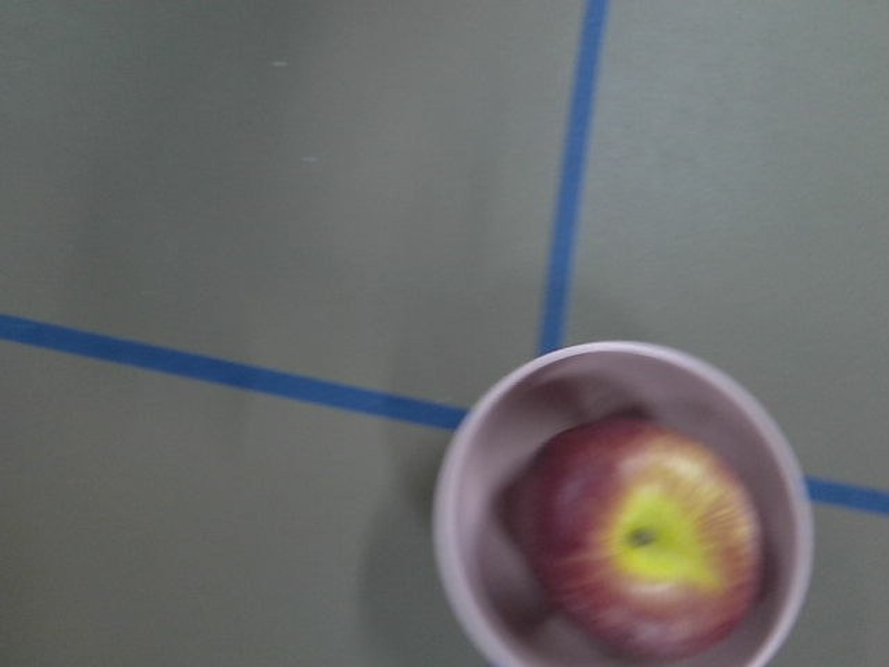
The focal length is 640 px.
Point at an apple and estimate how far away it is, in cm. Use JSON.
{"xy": [636, 527], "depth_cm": 21.4}
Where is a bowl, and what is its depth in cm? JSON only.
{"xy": [575, 385], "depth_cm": 23.7}
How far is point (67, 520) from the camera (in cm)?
24.9
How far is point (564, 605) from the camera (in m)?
0.220
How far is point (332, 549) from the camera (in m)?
0.252
